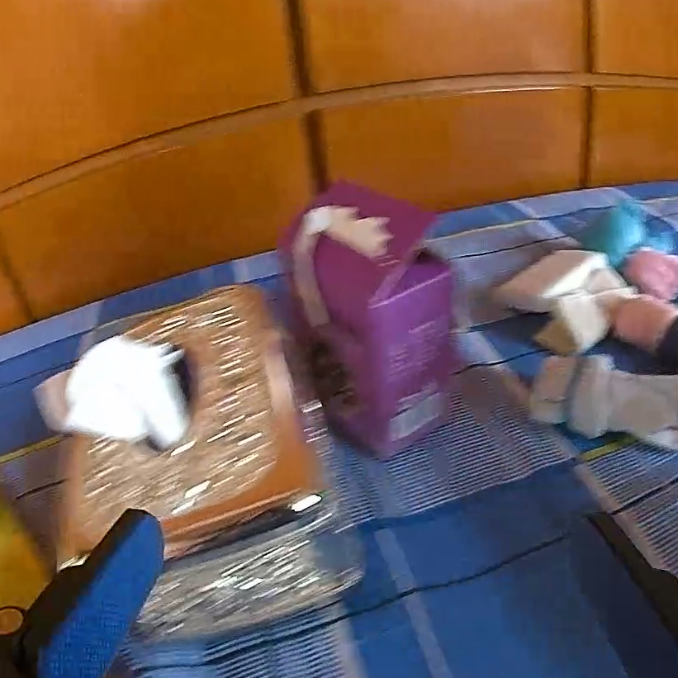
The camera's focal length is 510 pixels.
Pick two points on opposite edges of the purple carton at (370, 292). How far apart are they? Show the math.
Actual size ≈ 16.7 cm
Endpoints: (350, 183), (399, 449)
Size in pixels = √((399 − 350)² + (449 − 183)²) = 270 px
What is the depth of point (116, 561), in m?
0.085
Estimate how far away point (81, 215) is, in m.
0.478
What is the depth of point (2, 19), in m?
0.316
